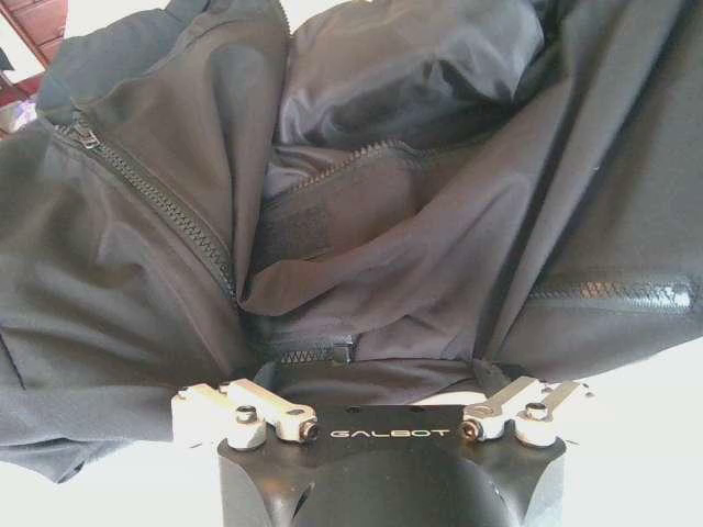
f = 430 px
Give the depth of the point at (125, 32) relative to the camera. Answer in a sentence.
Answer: The point at (125, 32) sits 14.2 inches from the camera.
